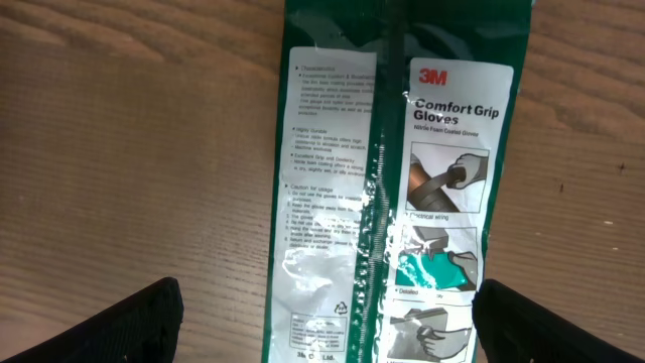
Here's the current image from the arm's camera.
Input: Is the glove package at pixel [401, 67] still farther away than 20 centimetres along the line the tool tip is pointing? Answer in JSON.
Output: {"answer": false}
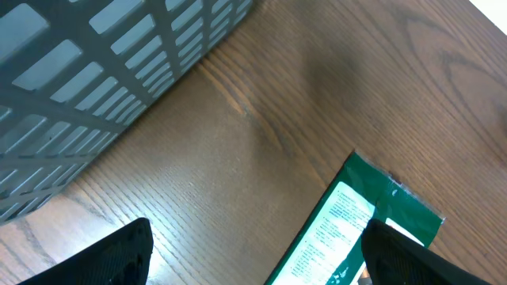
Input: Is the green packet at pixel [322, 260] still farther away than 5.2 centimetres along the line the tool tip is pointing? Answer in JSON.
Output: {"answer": true}
